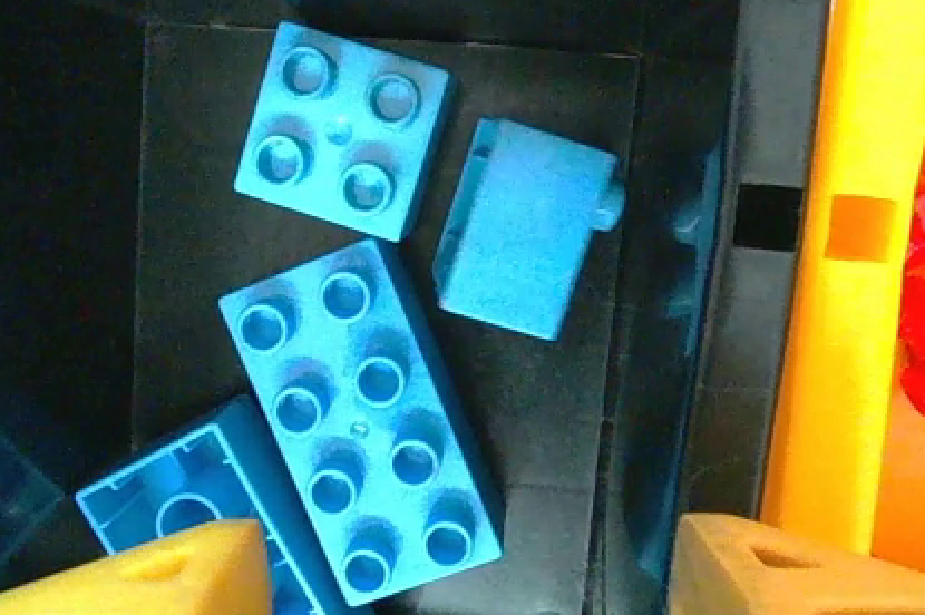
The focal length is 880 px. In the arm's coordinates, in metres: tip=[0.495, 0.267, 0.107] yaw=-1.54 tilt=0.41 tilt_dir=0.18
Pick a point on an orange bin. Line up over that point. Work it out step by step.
Orange bin: at (865, 34)
Where the gripper would land: (493, 385)
Gap right in the image ≈ 0.044 m
Gap up in the image ≈ 0.057 m
Image right, in the arm's axes = (cos(yaw), sin(yaw)) = (cos(-1.54), sin(-1.54)) = (0.031, -1.000)
Image up, in the arm's axes = (-sin(yaw), cos(yaw)) = (1.000, 0.031)
Move = gap right × image right + gap up × image up = 0.044 × (0.031, -1.000) + 0.057 × (1.000, 0.031) = (0.058, -0.042) m
Target = tip + move = (0.495, 0.267) + (0.058, -0.042) = (0.553, 0.225) m
Length of the move = √(0.058² + (-0.042)²) = 0.072 m
Lined up before the move (within 0.02 m)? 0.072 ≥ 0.02, so no
